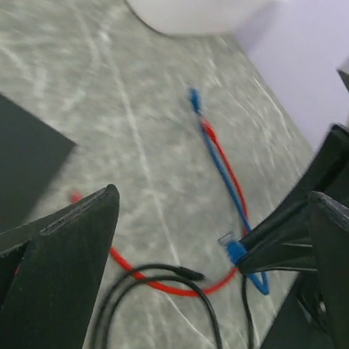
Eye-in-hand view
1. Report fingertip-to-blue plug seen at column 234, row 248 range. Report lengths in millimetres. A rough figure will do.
115 mm, roughly.
